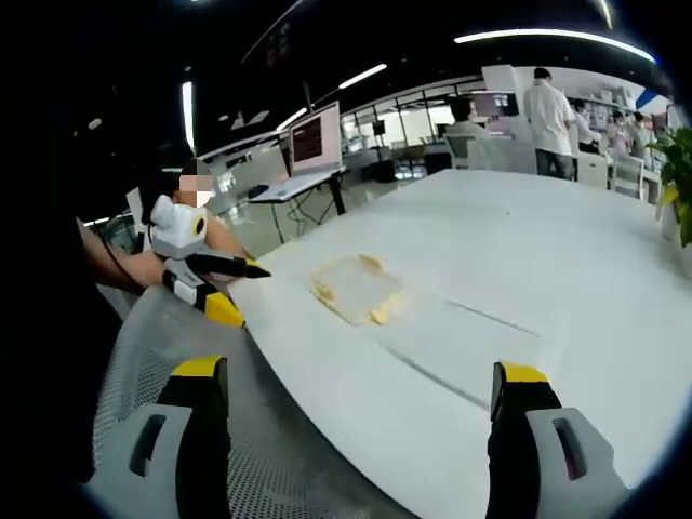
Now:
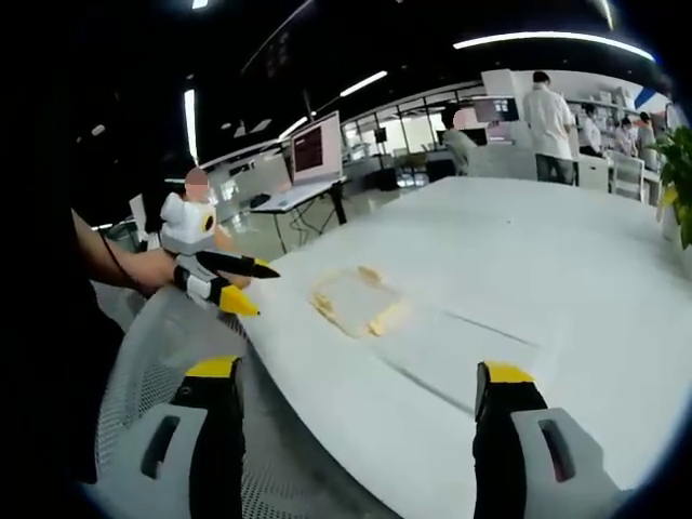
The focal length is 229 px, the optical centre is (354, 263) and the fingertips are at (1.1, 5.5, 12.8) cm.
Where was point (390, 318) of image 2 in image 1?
[392, 306]
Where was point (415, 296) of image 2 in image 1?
[416, 285]
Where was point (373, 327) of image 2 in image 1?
[375, 315]
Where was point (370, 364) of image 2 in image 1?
[372, 354]
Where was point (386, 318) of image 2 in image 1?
[388, 306]
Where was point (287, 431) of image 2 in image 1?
[286, 421]
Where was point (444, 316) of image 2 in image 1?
[447, 305]
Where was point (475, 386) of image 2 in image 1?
[488, 383]
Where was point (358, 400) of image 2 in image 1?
[361, 390]
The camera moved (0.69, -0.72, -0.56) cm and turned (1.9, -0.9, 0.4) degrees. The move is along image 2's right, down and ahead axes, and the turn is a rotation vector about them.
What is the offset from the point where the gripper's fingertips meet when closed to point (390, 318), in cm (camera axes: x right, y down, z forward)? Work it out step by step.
In image 1: (392, 306)
Lens distortion: small
Without the rotation = (392, 306) rotated by (-1.9, 0.9, -0.4) degrees = (396, 314)
Disparity in x = 396 − 390 = 6 px, too small to triangulate
Estimated depth ≈ 30.9 cm
Right of the camera ≈ 4.9 cm
Down from the camera ≈ 7.7 cm
From the fingertips = (right, down, depth) − fingertips = (4.9, 7.7, 30.9) − (1.1, 5.5, 12.8) = (3.8, 2.2, 18.1) cm
Between the fingers? no
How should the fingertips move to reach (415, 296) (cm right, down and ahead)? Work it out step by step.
In image 1: (416, 285)
Lens distortion: small
Without the rotation = (416, 285) rotated by (-1.9, 0.9, -0.4) degrees = (420, 292)
Disparity in x = 420 − 415 = 5 px, too small to triangulate
Estimated depth ≈ 34.6 cm
Right of the camera ≈ 9.5 cm
Down from the camera ≈ 5.3 cm
From the fingertips = (right, down, depth) − fingertips = (9.5, 5.3, 34.6) − (1.1, 5.5, 12.8) = (8.4, -0.2, 21.8) cm
Between the fingers? no
